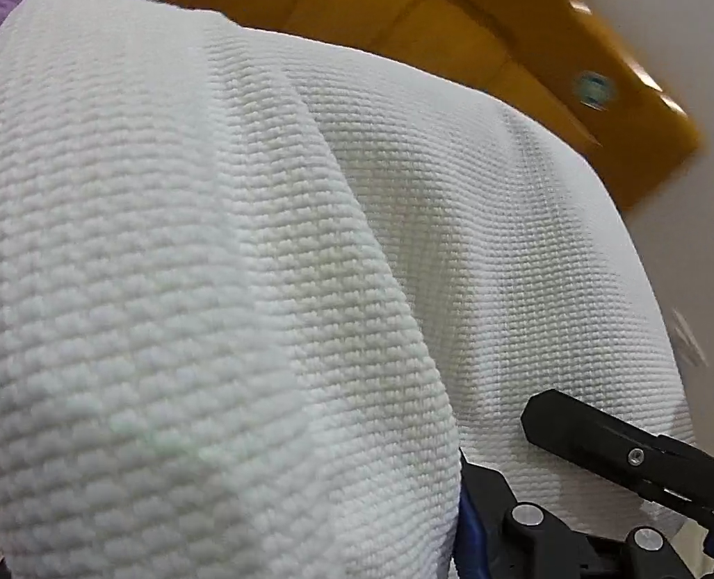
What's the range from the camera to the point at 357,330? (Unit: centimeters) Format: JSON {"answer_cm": 7.9}
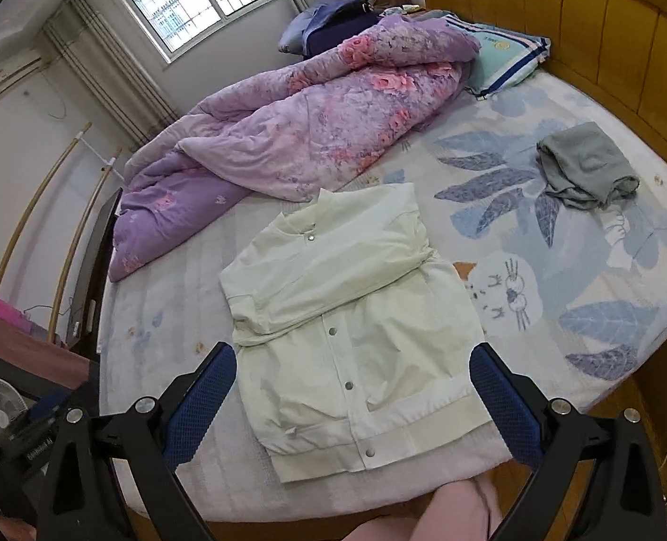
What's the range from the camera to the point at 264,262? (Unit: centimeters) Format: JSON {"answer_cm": 71.4}
